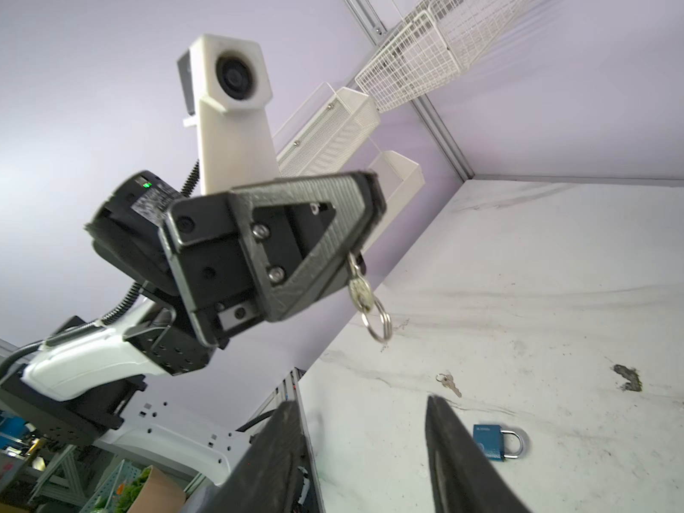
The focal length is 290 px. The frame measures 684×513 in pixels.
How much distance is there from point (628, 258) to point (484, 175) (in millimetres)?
449

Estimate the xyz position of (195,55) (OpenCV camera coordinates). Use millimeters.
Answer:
(-73, -94, 146)

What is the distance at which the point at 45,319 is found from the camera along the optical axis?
64.9 cm

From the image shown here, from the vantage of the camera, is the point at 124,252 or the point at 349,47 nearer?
the point at 124,252

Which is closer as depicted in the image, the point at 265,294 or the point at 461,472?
the point at 461,472

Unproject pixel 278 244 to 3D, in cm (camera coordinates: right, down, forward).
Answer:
(-3.0, -0.6, 14.2)

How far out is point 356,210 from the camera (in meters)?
0.103

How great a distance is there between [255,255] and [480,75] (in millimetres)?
618

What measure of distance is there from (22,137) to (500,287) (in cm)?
91.8

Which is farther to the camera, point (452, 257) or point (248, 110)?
point (452, 257)

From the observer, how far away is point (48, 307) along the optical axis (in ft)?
2.120

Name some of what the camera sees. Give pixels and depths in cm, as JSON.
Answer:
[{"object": "key", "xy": [359, 287], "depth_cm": 12.1}]

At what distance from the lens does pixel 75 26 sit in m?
0.547

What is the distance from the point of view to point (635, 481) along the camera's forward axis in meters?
0.261

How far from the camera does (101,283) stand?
2.156 feet

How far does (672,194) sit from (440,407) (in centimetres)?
54.9

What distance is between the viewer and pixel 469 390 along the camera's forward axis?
1.411 ft

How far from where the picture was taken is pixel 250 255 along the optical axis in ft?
0.473
